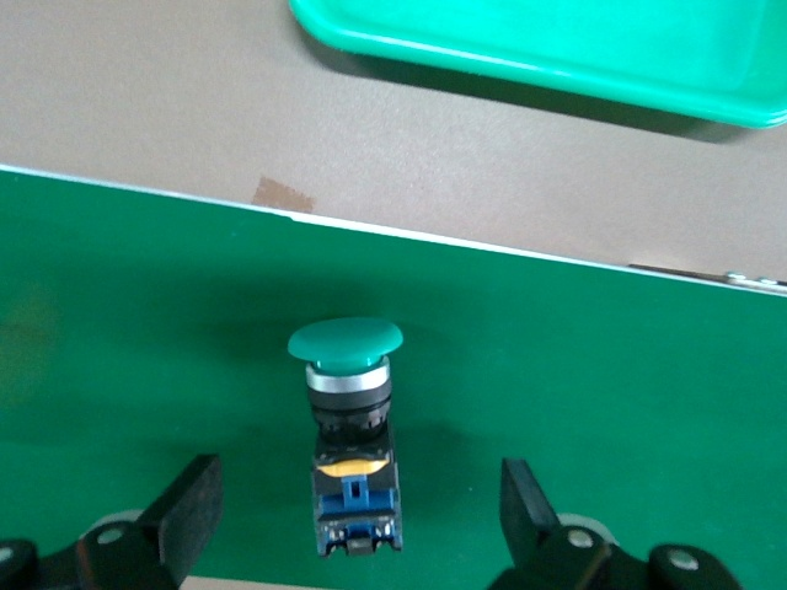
For the gripper to line up with the green-capped button near (349, 432), what vertical move in the tool frame is needed? Answer: 2 centimetres up
What distance separates the green-capped button near (349, 432) from the camera? Answer: approximately 15 centimetres
